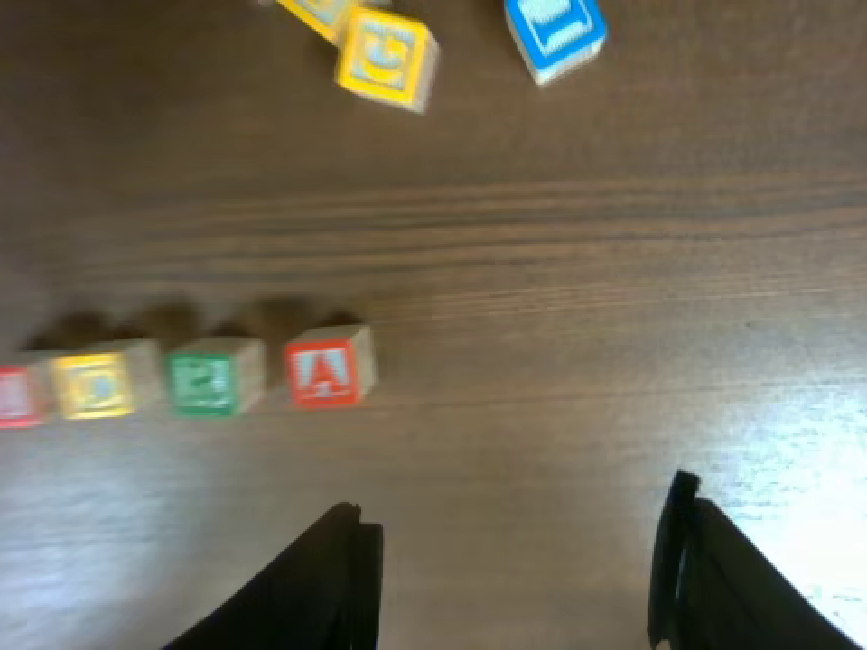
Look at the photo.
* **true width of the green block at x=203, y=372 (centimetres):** 3.1
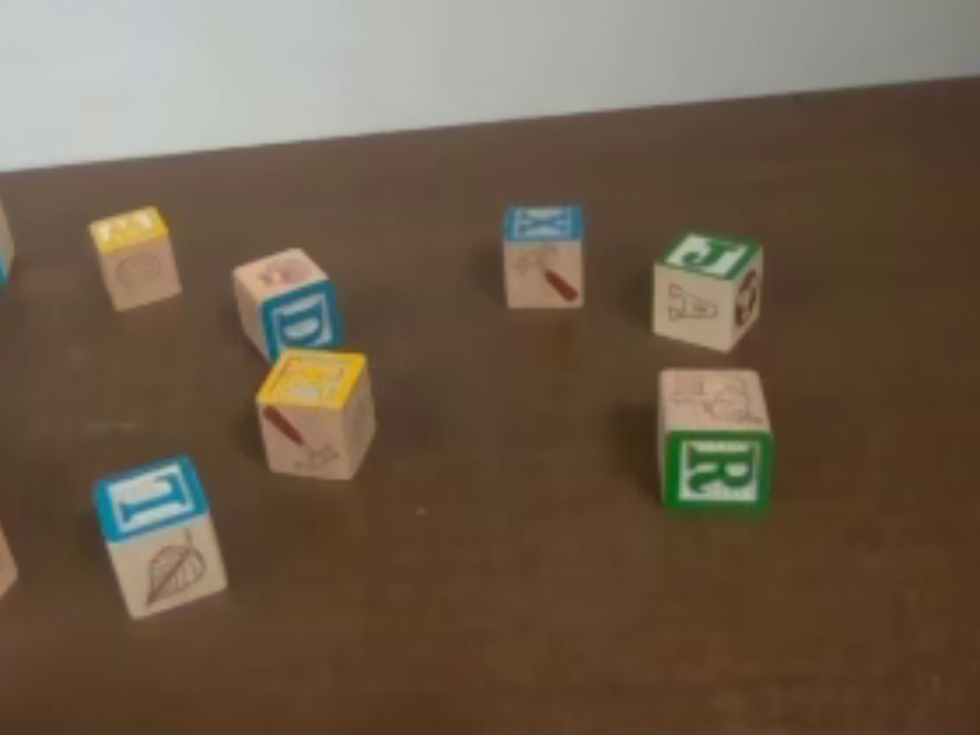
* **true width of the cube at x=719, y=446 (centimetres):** 3.2
